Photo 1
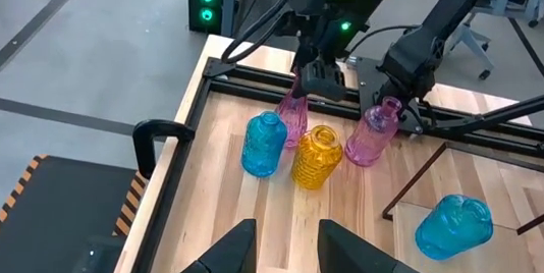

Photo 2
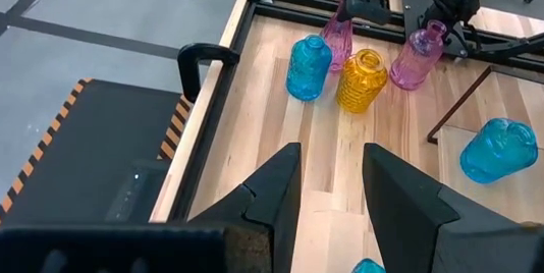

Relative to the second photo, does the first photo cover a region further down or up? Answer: up
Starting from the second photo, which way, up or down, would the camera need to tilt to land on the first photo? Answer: up
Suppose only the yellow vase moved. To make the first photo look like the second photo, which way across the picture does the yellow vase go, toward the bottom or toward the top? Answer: toward the top
